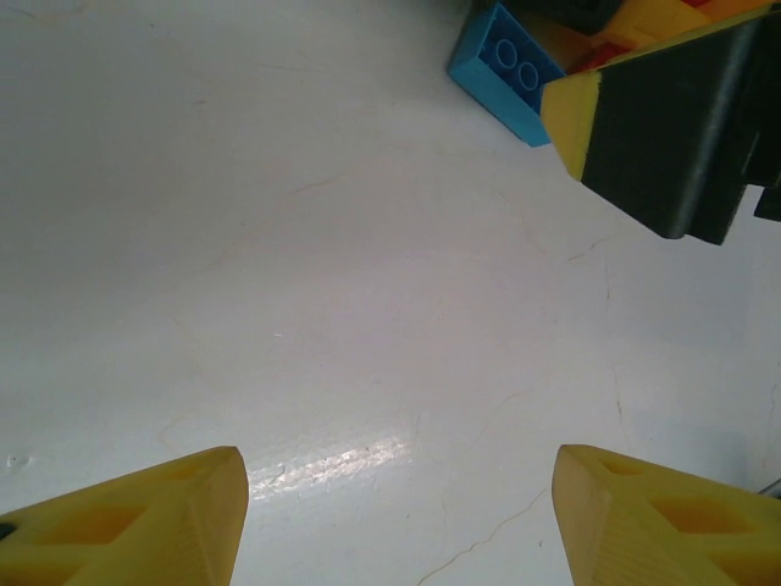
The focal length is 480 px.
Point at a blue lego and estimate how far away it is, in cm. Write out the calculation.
Position in the image: (500, 66)
Edge pixels: (485, 107), (542, 50)
Apparent size = sqrt((542 - 485)**2 + (107 - 50)**2) = 81 px
True size ~ 3.7 cm
Distance from the camera = focal length * true size / apparent size = 480 * 3.7 / 81 = 21.9 cm
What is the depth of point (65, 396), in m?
0.152
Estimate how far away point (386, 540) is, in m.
0.219
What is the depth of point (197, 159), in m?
0.171
